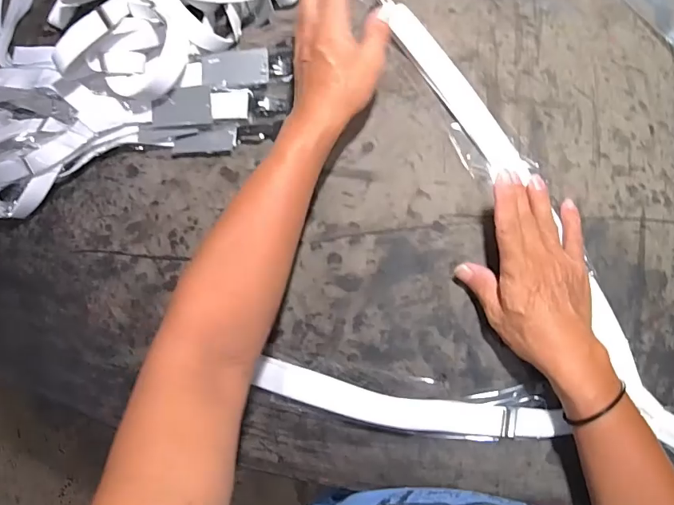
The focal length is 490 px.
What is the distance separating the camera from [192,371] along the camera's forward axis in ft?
1.00

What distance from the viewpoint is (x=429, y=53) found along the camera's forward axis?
44.1 cm

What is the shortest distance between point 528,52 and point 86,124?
47.9cm

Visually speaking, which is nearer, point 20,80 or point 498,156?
point 498,156

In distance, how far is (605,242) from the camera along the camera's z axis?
40.5 cm

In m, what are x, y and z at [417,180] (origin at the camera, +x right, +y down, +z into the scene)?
(0.075, -0.066, 0.449)

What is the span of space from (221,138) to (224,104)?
0.117 ft

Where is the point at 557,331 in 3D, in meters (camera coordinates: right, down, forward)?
(0.174, 0.065, 0.357)

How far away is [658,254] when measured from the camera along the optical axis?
0.39 metres

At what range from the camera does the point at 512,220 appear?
0.37m

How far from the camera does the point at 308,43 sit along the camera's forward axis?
400 millimetres

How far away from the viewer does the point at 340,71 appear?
0.40 m

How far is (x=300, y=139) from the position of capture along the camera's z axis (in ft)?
1.28

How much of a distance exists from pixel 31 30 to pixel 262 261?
0.59m

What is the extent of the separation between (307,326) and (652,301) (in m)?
0.33

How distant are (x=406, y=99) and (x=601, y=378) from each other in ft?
1.02

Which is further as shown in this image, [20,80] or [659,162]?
[20,80]

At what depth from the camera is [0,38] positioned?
0.57 meters

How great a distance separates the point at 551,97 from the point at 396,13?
0.571 ft

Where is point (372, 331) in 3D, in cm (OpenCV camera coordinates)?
(3.2, 7.2, 44.6)
